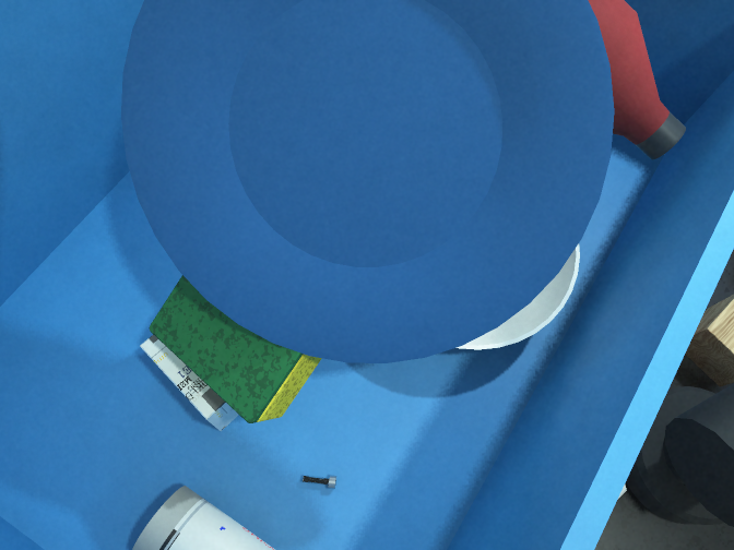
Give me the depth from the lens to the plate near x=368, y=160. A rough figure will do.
34 cm.
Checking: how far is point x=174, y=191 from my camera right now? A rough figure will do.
34 cm.
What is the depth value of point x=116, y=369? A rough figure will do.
48 cm.
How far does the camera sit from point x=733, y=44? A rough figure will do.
49 cm.
